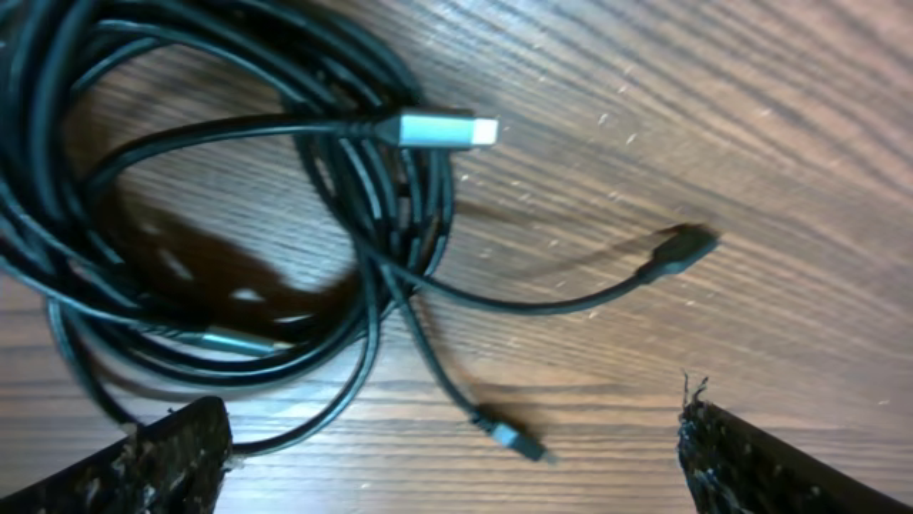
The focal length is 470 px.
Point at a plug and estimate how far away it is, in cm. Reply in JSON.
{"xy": [692, 243], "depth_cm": 17.2}
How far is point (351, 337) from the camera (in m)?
0.16
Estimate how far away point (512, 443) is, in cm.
20.2
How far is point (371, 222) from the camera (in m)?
0.14
